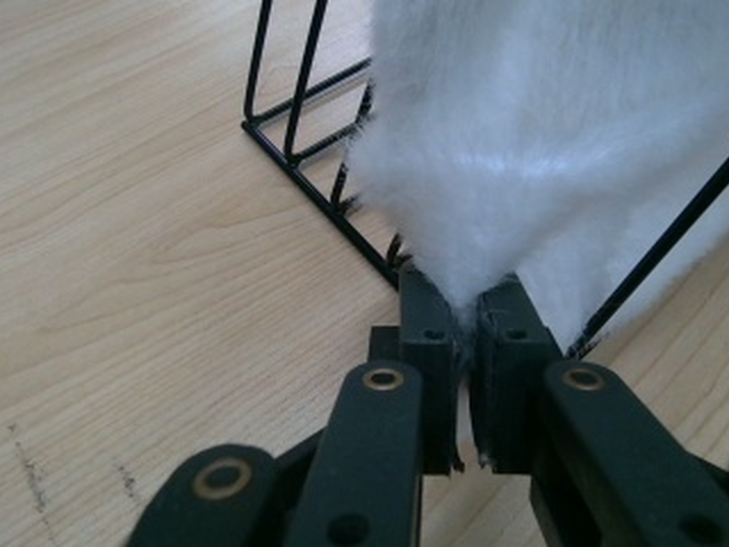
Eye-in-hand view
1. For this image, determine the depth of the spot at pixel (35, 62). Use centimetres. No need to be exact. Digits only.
25
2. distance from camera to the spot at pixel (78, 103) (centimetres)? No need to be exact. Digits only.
23
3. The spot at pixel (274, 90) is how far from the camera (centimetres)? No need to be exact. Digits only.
23
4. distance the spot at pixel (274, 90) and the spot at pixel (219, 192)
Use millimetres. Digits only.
62
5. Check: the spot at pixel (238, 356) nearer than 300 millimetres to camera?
Yes.
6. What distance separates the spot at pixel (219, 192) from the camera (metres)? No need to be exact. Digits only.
0.20
